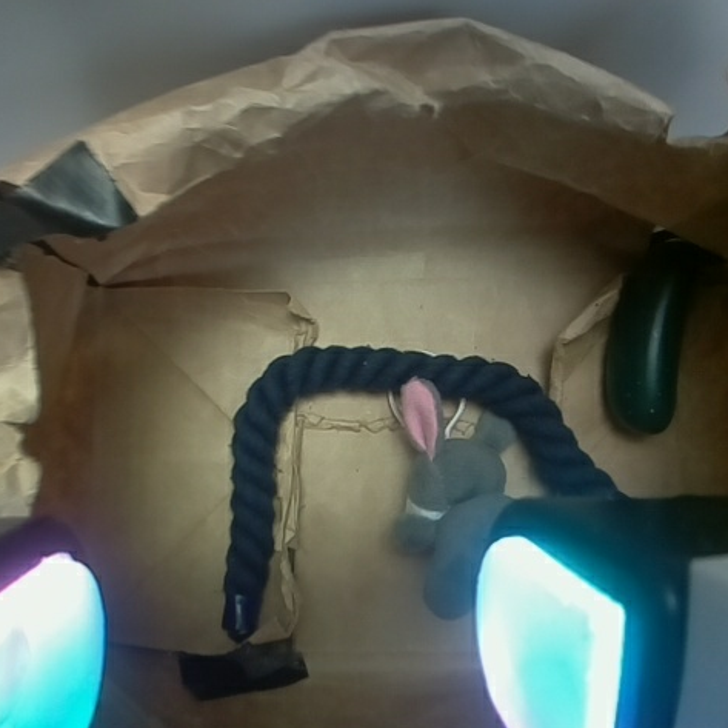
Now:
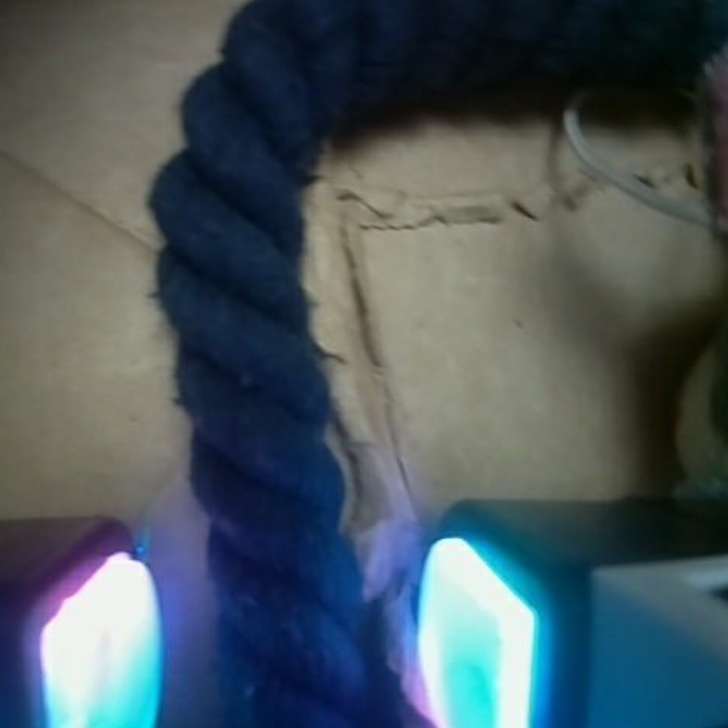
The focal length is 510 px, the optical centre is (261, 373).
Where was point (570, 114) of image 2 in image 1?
[390, 396]
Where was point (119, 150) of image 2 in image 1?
[230, 388]
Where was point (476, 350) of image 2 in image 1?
[338, 476]
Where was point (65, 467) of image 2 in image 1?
[196, 487]
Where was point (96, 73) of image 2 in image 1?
[227, 359]
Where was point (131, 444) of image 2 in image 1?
[217, 485]
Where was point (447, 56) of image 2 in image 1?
[337, 380]
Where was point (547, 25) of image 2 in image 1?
[374, 374]
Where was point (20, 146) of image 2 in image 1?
[199, 381]
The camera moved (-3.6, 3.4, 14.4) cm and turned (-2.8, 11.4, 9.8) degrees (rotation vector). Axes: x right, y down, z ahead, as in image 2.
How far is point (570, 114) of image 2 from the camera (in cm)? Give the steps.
Match in image 1: (390, 396)
Lens distortion: too large to triangulate
Depth ≈ 7.6 cm
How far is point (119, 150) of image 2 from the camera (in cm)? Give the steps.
Match in image 1: (230, 388)
Lens distortion: small
With the camera's turn undone = (230, 388) rotated by (2.8, -11.4, -9.8) degrees = (127, 377)
Parallax in y = 377 − 150 = 227 px
Pixels from centre = 377 − 373 = 4 px
Depth = (focal length × move down − pixels from centre × move ahead) ÷ parallax = (510 × 3.4 − 4 × 14.4) ÷ 227 = (1734 − 57.6) ÷ 227 = 1676.4 ÷ 227 = 7.4 cm
